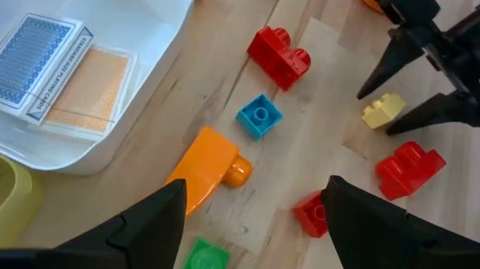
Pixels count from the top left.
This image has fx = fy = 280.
Input: Which lies at a shorter distance from the camera: the orange block at (207, 169) or the point at (282, 157)?
Options: the point at (282, 157) | the orange block at (207, 169)
Output: the orange block at (207, 169)
Input: Work out how far the point at (282, 157) is from the orange card at (87, 87).
Options: 382 millimetres | 192 millimetres
Output: 192 millimetres
Input: From the point at (95, 130), how far is the blue card at (27, 55)?
Options: 80 millimetres | 150 millimetres
Output: 80 millimetres
Input: What's the distance from my viewpoint to the orange card at (87, 87)?
Options: 237 millimetres | 354 millimetres | 159 millimetres | 529 millimetres
Output: 237 millimetres
Input: what is distance between the orange block at (207, 169) and the point at (112, 223)
Options: 166 millimetres | 302 millimetres
Output: 166 millimetres
Input: Length of the straight line joining the point at (107, 209) and the point at (324, 126)?
Options: 231 millimetres | 52 millimetres | 86 millimetres | 141 millimetres
Output: 231 millimetres
Input: What's the distance from my viewpoint to the point at (95, 130)?
Options: 229 millimetres | 960 millimetres | 469 millimetres
Output: 229 millimetres
Input: Say the depth of the point at (112, 223).
Options: 68 millimetres | 112 millimetres
Output: 68 millimetres
